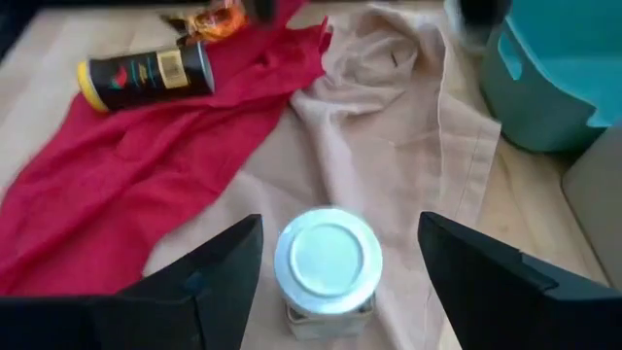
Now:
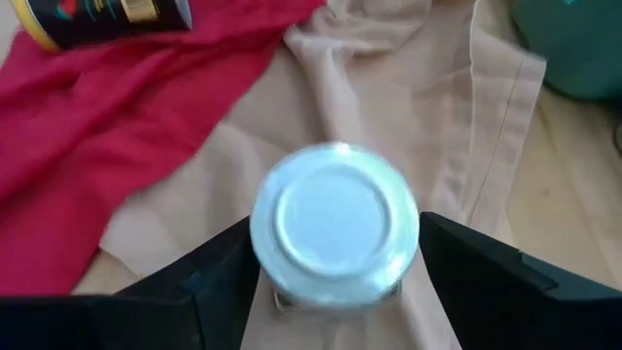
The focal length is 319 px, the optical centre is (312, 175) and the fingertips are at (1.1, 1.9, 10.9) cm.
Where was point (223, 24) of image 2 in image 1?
[240, 90]
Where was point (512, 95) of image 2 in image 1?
[475, 150]
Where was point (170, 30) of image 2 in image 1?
[198, 95]
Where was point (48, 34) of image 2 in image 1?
[102, 100]
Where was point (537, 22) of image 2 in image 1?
[496, 90]
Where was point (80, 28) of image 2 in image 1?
[127, 95]
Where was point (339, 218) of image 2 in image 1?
[333, 258]
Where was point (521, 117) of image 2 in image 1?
[482, 168]
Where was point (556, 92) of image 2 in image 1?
[515, 145]
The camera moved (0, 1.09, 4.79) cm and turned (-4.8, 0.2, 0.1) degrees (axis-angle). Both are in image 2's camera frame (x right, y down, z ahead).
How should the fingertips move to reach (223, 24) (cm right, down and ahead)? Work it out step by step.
Same point in image 1: (240, 90)
Lens distortion: small
Without the rotation = (240, 90) rotated by (4.8, -0.2, -0.1) degrees = (237, 61)
Disparity in y = 61 − 24 = 37 px
Pixels from centre = 61 − 175 = -114 px
Depth = (focal length × move down − pixels from centre × move ahead) / disparity = (319 × 1.09 − (-114) × 4.79) / 37 = (347.71 − (-546.06)) / 37 = 893.77 / 37 = 24.2 cm
Right of the camera ≈ -6.9 cm
Down from the camera ≈ -11.5 cm
Offset = (right, down, depth) − fingertips = (-6.9, -11.5, 24.2) − (1.1, 1.9, 10.9) = (-8.0, -13.4, 13.3) cm
Would the fingertips close on that exact spot? no
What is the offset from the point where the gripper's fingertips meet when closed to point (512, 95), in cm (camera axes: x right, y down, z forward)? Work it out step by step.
Same point in image 1: (475, 150)
Lens distortion: small
Without the rotation = (475, 150) rotated by (4.8, -0.2, -0.1) degrees = (475, 123)
Disparity in x = 475 − 512 = -37 px
Pixels from centre = 475 − 312 = 163 px
Depth = (focal length × move right − pixels from centre × move ahead) / disparity = (319 × 0 − 163 × 4.79) / (-37) = (0 − 780.77) / (-37) = -780.77 / (-37) = 21.1 cm
Right of the camera ≈ 13.4 cm
Down from the camera ≈ -5.3 cm
Offset = (right, down, depth) − fingertips = (13.4, -5.3, 21.1) − (1.1, 1.9, 10.9) = (12.3, -7.2, 10.2) cm
Would the fingertips close on that exact spot? no
